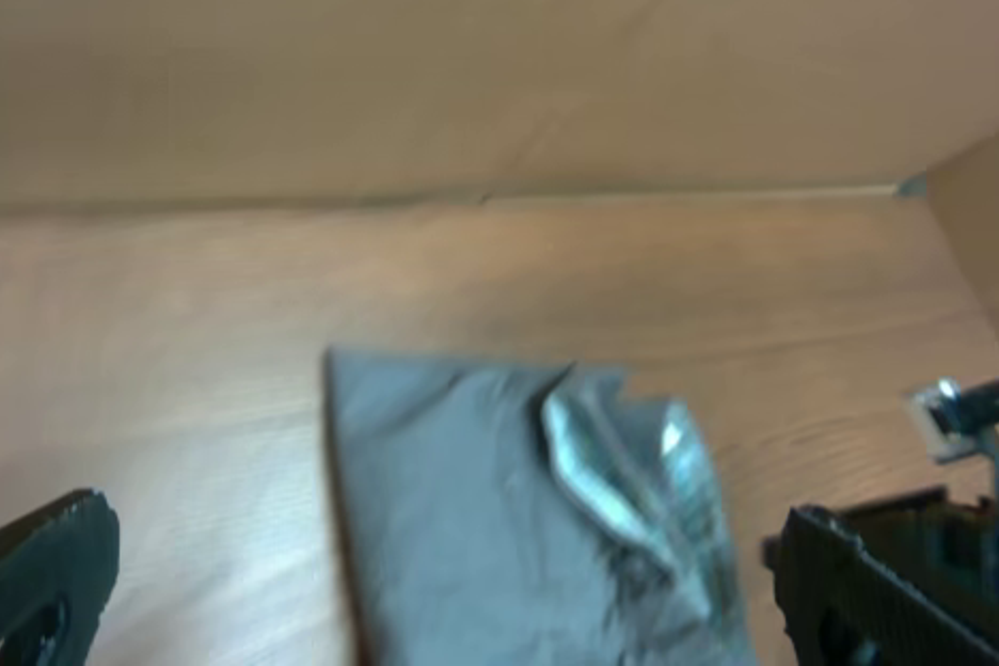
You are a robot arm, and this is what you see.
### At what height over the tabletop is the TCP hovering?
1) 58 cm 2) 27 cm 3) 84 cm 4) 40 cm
4

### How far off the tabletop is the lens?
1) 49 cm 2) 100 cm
1

